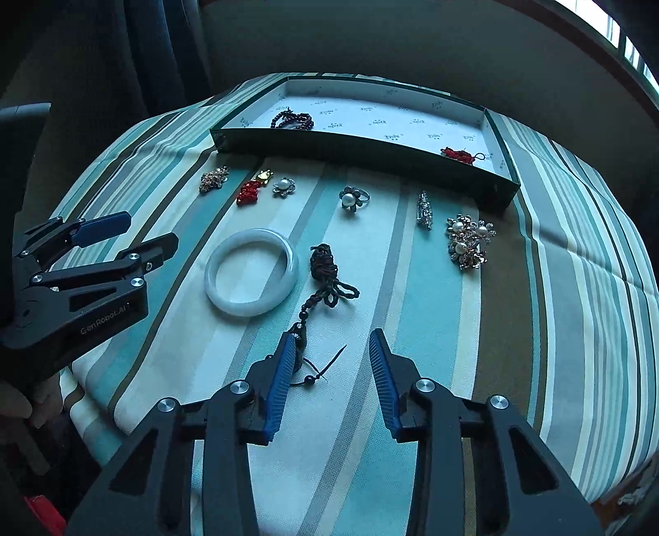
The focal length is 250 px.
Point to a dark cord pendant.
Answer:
[325, 272]

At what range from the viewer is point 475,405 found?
0.070m

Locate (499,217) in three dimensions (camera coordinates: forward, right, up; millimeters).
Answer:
(198, 159, 57)

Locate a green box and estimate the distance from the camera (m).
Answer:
[363,144], 0.203 m

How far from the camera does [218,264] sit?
17.5 centimetres

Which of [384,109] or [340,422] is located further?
[384,109]

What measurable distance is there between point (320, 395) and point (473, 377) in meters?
0.096

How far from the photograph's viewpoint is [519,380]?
12.6 centimetres

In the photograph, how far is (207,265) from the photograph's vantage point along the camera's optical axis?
0.550 feet

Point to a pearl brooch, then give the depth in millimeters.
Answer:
[470,241], 168 millimeters

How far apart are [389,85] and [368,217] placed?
0.274 metres

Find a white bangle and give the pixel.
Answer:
(251, 272)

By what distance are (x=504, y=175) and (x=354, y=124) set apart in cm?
19.1

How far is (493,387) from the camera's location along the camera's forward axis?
12.7cm

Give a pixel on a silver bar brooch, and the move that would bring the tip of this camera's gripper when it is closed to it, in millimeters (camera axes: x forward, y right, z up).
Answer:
(424,210), offset (60, 73, 89)

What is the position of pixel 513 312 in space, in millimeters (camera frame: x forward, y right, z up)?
(152, 135, -27)

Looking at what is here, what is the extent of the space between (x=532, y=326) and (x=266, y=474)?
0.679ft

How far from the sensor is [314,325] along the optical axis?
6.07 inches

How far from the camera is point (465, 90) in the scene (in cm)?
54.4

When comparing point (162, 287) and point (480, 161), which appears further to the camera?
point (480, 161)

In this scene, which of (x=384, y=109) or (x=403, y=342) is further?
(x=384, y=109)

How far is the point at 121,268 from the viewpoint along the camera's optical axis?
0.314 feet

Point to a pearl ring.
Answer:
[352, 198]
